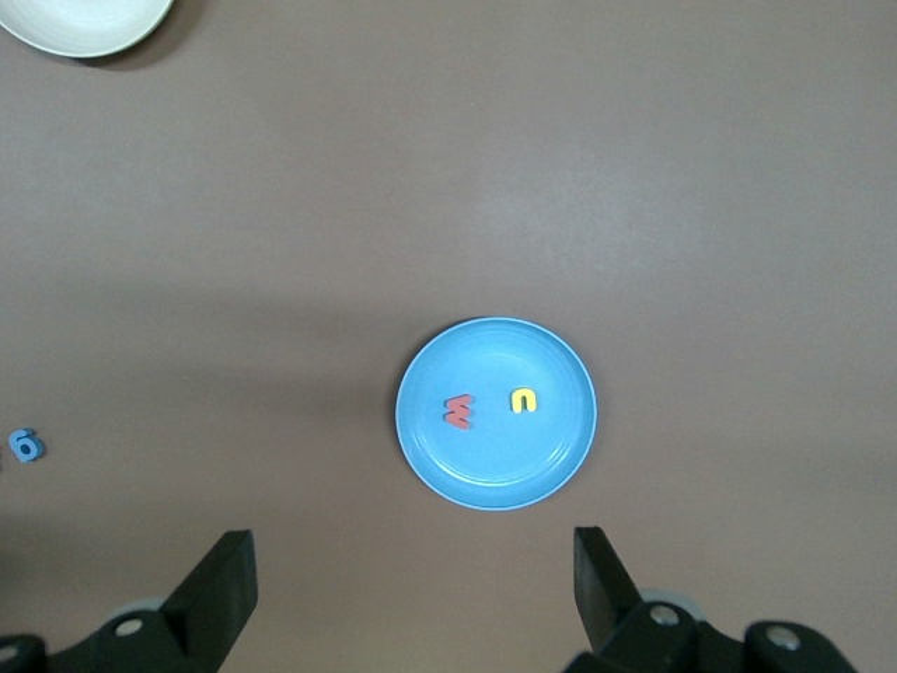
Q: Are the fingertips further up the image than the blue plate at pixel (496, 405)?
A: no
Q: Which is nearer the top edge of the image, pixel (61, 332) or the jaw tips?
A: pixel (61, 332)
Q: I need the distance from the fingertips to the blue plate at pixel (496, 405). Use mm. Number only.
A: 391
